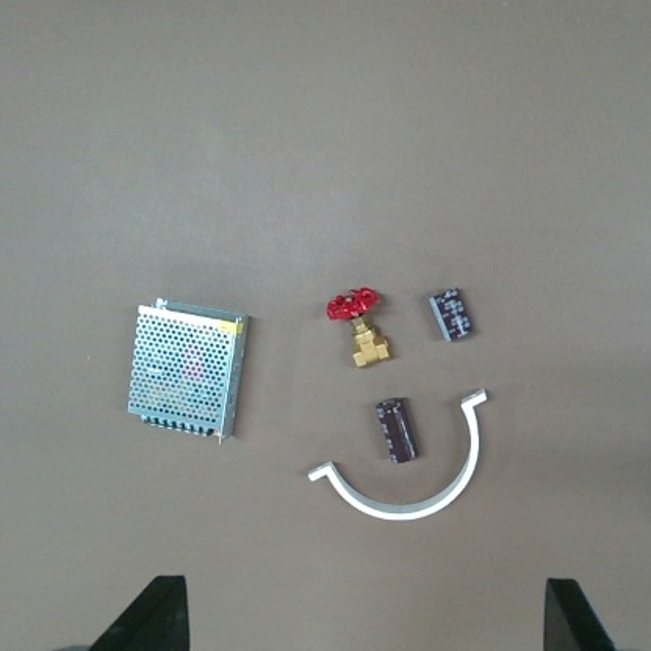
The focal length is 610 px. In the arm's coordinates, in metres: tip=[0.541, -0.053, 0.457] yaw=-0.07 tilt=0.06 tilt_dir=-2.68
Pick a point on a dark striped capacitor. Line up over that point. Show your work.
Dark striped capacitor: pixel (393, 413)
Where the gripper would land: (416, 389)
Gap right in the picture ≈ -0.023 m
Gap up in the picture ≈ -0.021 m
Picture right, in the arm's axes = (cos(yaw), sin(yaw)) = (cos(-0.07), sin(-0.07)) = (0.998, -0.070)
Picture up, in the arm's axes = (-sin(yaw), cos(yaw)) = (0.070, 0.998)
Move = gap right × picture right + gap up × picture up = -0.023 × (0.998, -0.070) + (-0.021) × (0.070, 0.998) = (-0.024, -0.019) m
New position = tip + move = (0.541, -0.053) + (-0.024, -0.019) = (0.517, -0.072) m
Length of the move = √((-0.024)² + (-0.019)²) = 0.031 m
Lined up to begin with (within 0.02 m)? 0.031 ≥ 0.02, so no
